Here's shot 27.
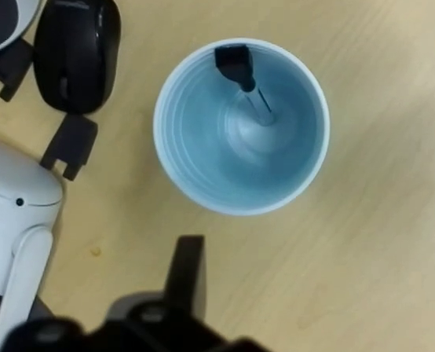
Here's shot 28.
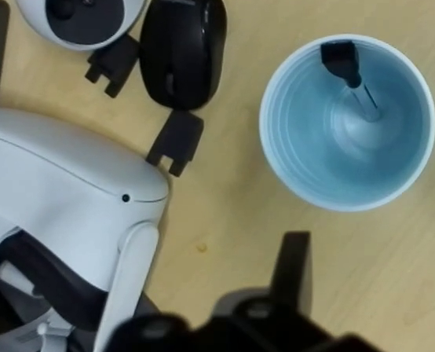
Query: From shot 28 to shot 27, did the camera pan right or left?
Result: right
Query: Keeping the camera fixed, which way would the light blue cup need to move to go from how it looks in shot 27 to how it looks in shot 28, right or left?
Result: right
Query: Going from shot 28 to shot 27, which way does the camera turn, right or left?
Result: right
